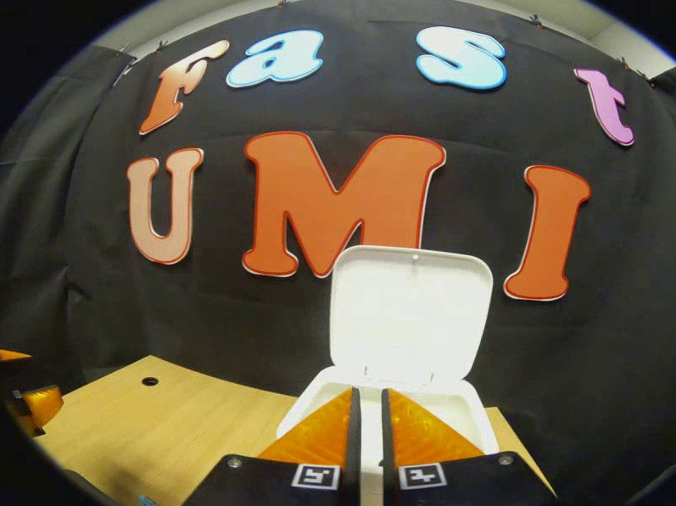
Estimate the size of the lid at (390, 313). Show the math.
True size ≈ 16.7 cm
Opposite edges: (331, 307), (483, 324)
Apparent size = √((483 − 331)² + (324 − 307)²) = 153 px
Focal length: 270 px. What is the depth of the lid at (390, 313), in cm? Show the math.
Distance from the camera = focal length × true size / apparent size = 270 × 16.7 / 153 = 29.5 cm
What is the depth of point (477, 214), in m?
0.41
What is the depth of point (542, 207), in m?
0.39
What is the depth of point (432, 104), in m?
0.36
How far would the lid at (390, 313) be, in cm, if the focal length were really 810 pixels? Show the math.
Distance from the camera = focal length × true size / apparent size = 810 × 16.7 / 153 = 88.4 cm
